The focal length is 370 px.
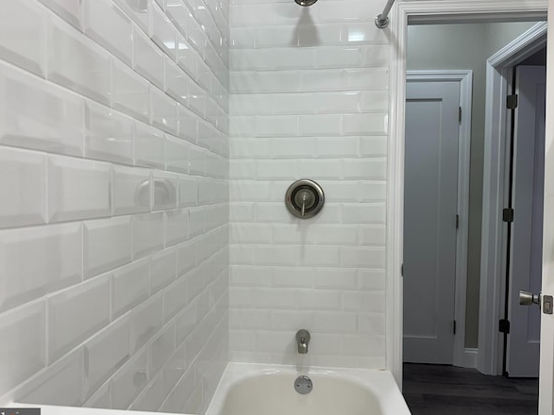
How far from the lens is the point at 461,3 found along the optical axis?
1.57m

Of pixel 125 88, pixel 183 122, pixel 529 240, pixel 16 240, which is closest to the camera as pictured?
pixel 16 240

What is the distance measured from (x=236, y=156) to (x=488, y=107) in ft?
6.75

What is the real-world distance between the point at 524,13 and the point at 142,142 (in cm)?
168

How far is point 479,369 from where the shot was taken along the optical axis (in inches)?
111

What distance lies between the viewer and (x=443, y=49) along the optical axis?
2.75 meters

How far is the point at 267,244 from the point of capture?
5.55ft

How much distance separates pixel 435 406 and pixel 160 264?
7.53ft

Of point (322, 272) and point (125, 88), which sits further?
point (322, 272)

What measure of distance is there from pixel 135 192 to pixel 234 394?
115 cm

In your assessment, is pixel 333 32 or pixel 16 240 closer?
pixel 16 240

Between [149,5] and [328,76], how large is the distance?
3.20ft

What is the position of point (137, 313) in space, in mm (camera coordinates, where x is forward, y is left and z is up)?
(764, 287, -218)

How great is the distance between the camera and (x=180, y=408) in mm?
1042

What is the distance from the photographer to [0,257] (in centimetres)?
41

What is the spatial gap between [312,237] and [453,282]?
170 cm

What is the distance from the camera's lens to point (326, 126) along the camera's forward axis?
1.64 metres

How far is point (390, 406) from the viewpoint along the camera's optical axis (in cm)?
140

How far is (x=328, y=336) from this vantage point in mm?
1689

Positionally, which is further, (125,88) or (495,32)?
(495,32)

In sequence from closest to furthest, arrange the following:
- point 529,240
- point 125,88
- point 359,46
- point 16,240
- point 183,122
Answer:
1. point 16,240
2. point 125,88
3. point 183,122
4. point 359,46
5. point 529,240

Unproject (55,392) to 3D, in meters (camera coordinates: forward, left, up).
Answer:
(0.51, 0.31, -0.26)

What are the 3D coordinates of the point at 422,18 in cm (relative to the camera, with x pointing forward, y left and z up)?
(162, -63, 82)
